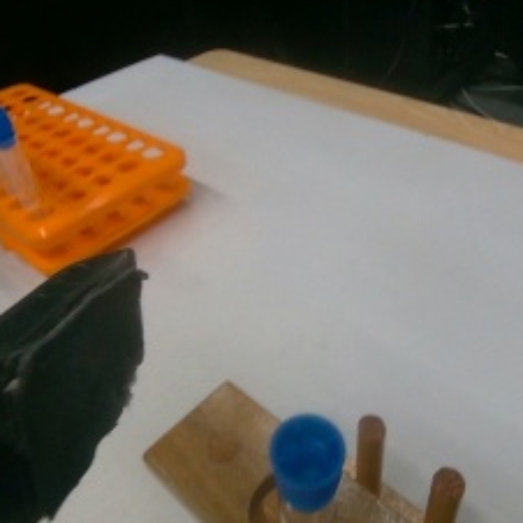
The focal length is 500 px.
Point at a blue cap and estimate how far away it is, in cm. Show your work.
Location: (308, 447)
Edges: (271, 462), (341, 462)
Size in the image = 341 - 271 = 70 px
Physical size ≈ 1.4 cm
Depth = focal length · physical size / size in the image = 500 · 1.4 / 70 = 10.0 cm
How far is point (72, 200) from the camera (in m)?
0.336
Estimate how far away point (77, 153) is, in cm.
37.2
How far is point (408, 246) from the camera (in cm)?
34.4
